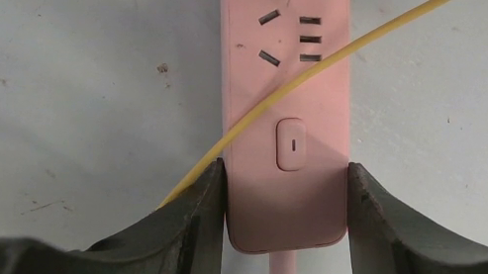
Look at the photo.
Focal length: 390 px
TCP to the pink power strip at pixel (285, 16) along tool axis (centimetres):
3.5
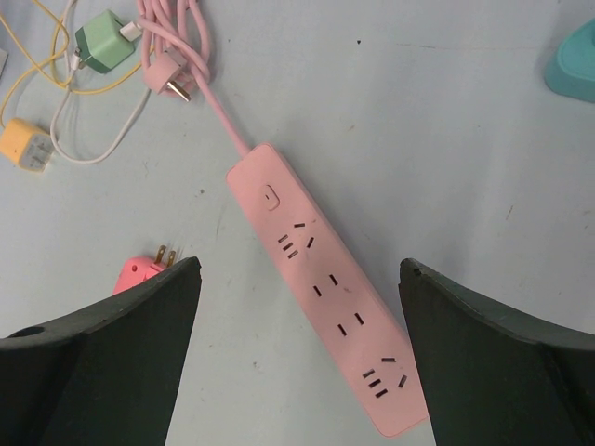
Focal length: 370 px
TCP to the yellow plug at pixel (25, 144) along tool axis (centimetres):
20.5
